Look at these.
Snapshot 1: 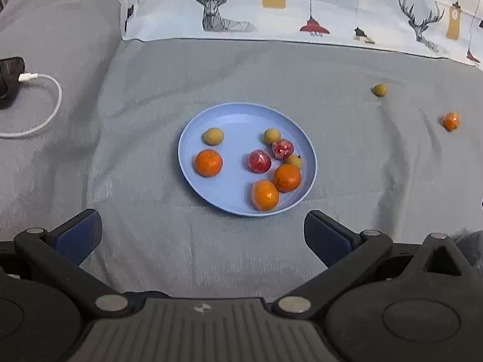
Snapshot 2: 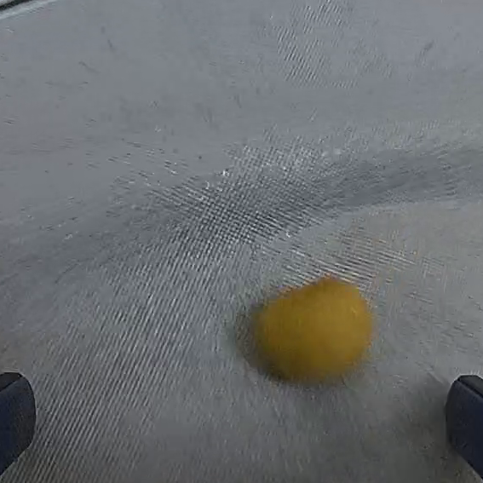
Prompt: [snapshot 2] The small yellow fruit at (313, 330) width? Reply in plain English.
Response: The small yellow fruit at (313, 330) is approximately 3 centimeters in width.

